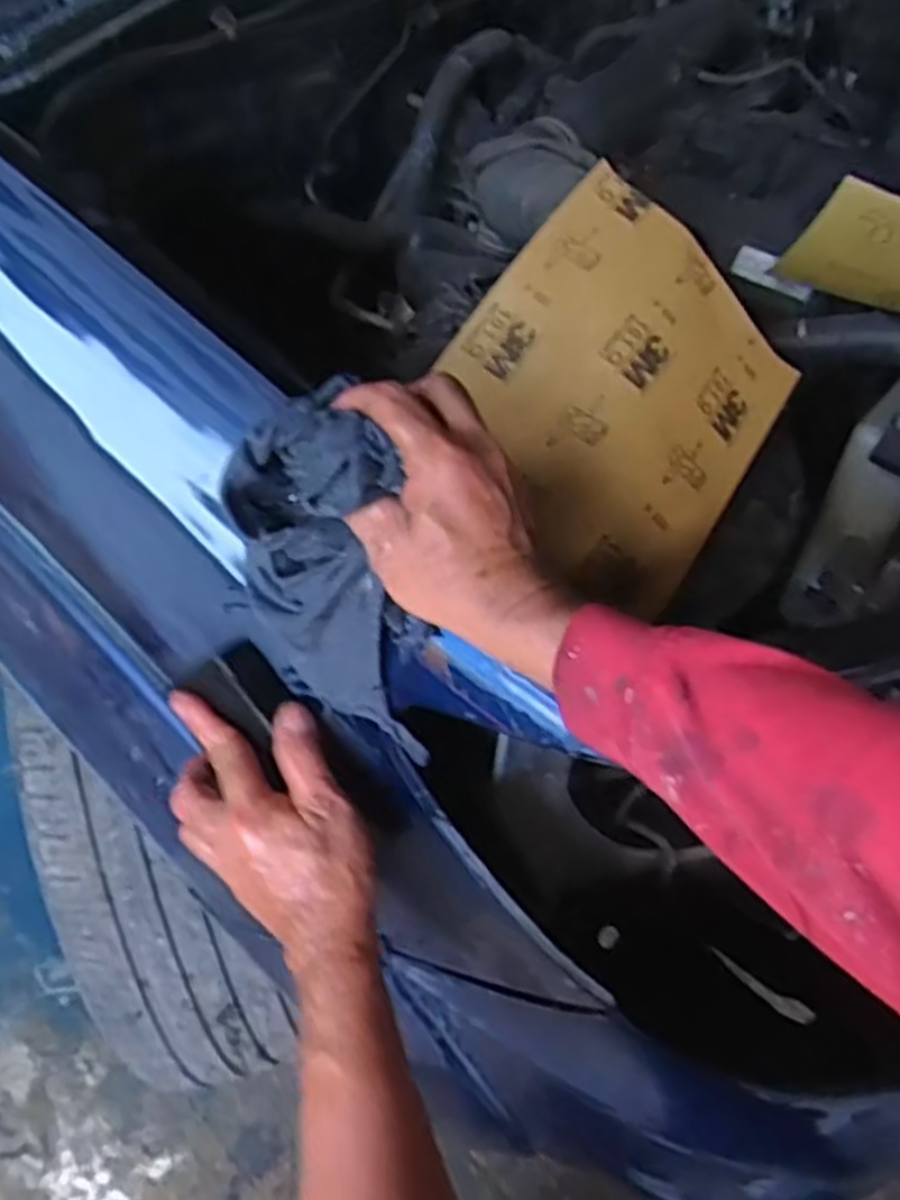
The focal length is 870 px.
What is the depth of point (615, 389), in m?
0.590
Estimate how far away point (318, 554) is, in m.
0.423
